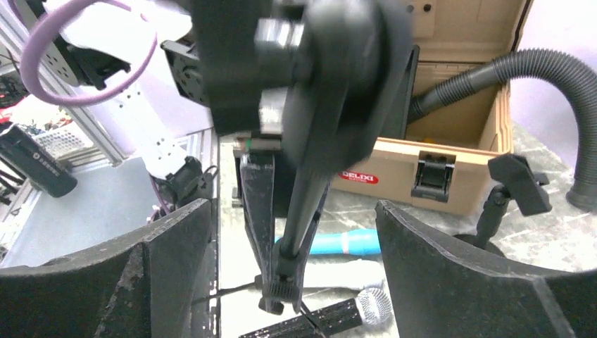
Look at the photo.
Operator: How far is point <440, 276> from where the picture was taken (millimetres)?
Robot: Depth: 77 mm.
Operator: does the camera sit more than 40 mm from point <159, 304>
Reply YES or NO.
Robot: YES.
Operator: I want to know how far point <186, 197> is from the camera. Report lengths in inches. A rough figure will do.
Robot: Point <186, 197> sits about 24 in away.
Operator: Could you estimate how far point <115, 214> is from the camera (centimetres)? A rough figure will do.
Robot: 72 cm, roughly.
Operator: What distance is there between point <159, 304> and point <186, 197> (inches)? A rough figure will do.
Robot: Around 22 in.
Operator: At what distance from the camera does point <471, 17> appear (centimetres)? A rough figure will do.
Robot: It's 52 cm away.
